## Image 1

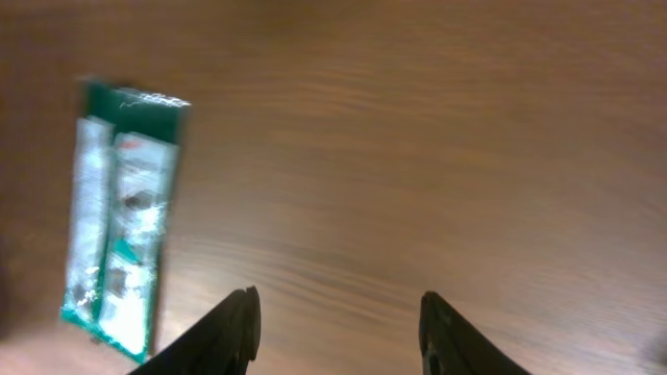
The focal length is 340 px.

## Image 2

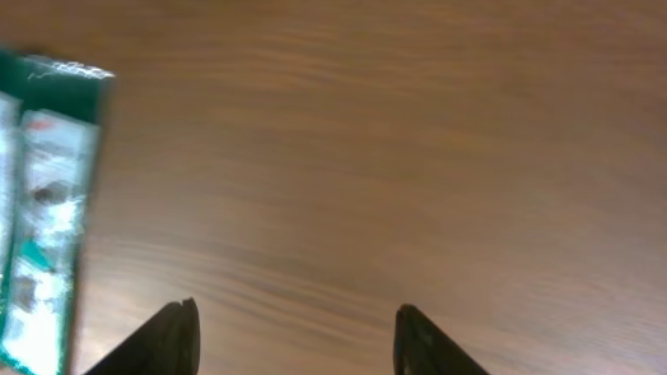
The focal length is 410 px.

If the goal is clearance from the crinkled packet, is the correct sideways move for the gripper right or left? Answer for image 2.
right
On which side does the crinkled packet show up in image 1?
left
